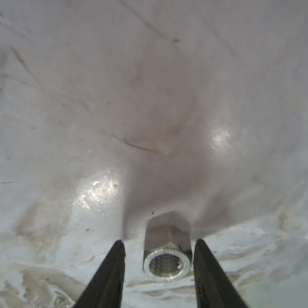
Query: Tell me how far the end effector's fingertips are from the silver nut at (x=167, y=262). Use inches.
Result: 0.3
